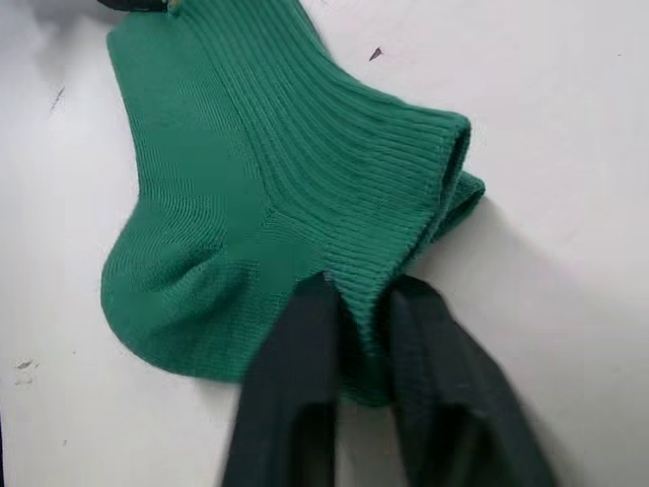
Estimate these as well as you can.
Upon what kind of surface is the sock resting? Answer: The sock is resting on a flat white surface.
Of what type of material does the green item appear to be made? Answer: It appears to be made of soft knitted fabric.
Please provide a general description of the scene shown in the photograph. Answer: A green ribbed sock lies on a white, slightly marked surface. The dark jaws of a gripper reach in from the bottom of the image and are positioned around the edge of the sock's opening. Part of another dark object is visible at the top left.
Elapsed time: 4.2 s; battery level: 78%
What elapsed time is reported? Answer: 4.2 s
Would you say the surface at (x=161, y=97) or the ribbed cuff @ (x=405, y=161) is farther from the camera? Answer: Probably the surface at (x=161, y=97).
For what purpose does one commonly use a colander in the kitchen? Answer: A colander is commonly used to drain water from foods such as pasta or washed vegetables.
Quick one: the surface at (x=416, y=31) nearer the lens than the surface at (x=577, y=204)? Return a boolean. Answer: False
